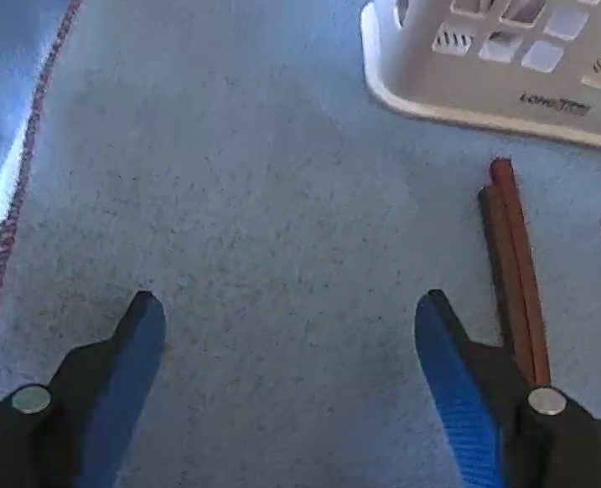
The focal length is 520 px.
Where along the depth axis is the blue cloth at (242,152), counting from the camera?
15.1 centimetres
